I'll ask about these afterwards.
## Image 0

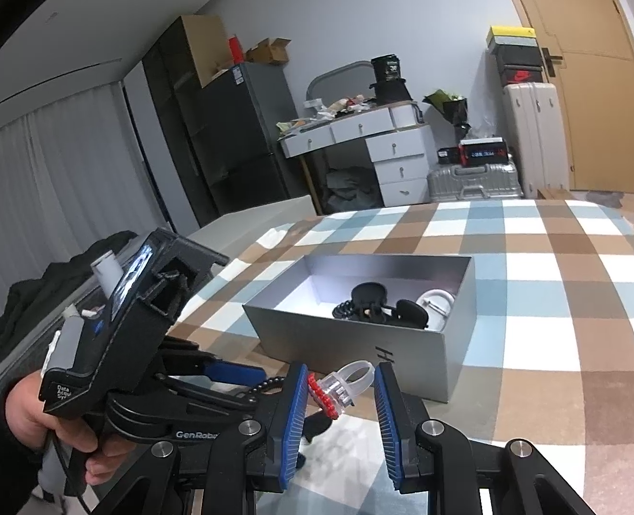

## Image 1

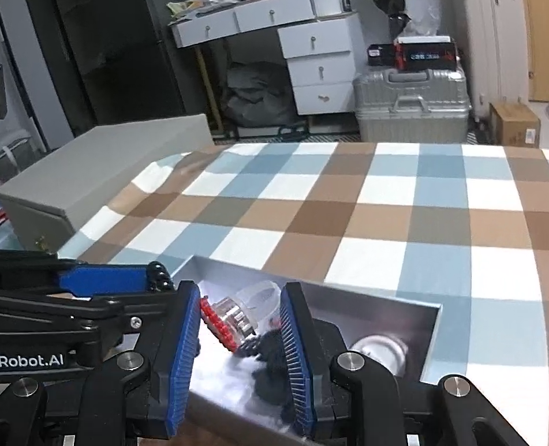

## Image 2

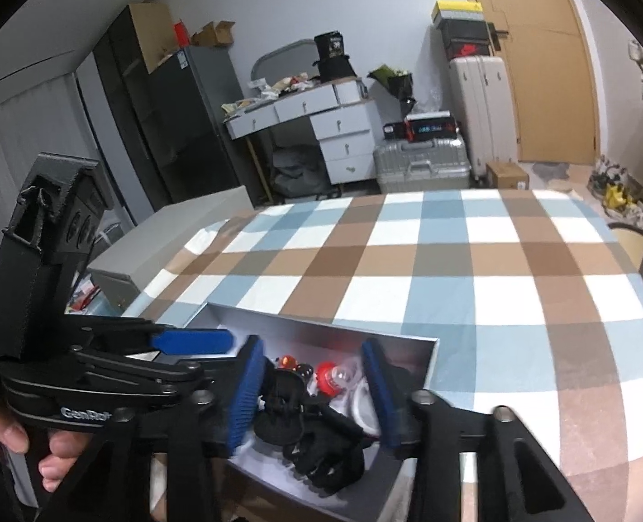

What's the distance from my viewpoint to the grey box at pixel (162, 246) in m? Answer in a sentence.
Its depth is about 0.47 m.

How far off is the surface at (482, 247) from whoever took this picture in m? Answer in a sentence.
It's roughly 0.28 m from the lens.

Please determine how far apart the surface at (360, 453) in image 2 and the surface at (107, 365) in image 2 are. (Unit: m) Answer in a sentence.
They're about 0.13 m apart.

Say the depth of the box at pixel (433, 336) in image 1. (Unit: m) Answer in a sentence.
The depth is 0.16 m.

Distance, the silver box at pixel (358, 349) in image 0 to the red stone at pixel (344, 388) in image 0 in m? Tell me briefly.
Approximately 0.07 m.

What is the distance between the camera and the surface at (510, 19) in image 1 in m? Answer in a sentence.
Its depth is about 1.05 m.

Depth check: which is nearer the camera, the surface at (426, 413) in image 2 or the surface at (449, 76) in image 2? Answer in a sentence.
The surface at (426, 413) in image 2 is closer to the camera.

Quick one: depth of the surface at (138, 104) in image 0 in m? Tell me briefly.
Around 2.54 m.

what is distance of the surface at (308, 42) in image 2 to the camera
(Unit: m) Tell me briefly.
Somewhere near 1.52 m.

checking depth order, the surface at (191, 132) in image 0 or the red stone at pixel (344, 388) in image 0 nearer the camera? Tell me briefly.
Going with the red stone at pixel (344, 388) in image 0.

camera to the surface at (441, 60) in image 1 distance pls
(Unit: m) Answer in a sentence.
Its depth is about 1.14 m.

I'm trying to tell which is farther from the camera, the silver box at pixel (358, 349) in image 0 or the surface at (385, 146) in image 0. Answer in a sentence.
The more distant is the surface at (385, 146) in image 0.

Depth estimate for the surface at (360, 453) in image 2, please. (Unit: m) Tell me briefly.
0.12 m from the camera.

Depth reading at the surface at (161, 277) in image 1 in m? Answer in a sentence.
The camera is 0.20 m from the surface at (161, 277) in image 1.

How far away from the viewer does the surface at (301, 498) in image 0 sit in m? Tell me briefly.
Around 0.14 m.

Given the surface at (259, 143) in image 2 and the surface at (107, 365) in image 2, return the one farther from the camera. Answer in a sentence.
It would be the surface at (259, 143) in image 2.

